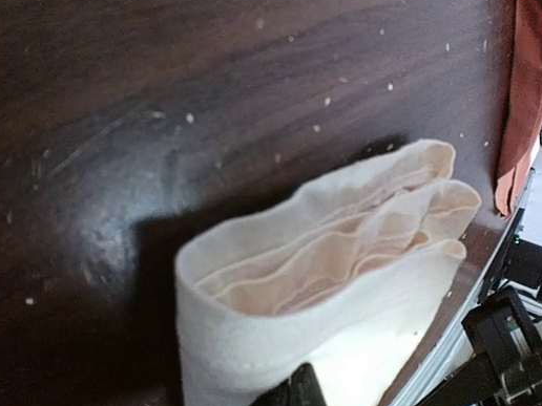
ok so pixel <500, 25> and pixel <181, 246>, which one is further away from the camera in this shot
Pixel <500, 25>
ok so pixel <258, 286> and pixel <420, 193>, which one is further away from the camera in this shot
Pixel <420, 193>
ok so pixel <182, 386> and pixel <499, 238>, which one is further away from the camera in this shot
Pixel <499, 238>
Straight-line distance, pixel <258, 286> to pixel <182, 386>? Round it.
0.03 m
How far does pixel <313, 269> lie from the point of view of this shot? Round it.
0.08 m
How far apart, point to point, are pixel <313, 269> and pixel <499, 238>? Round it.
0.39 m
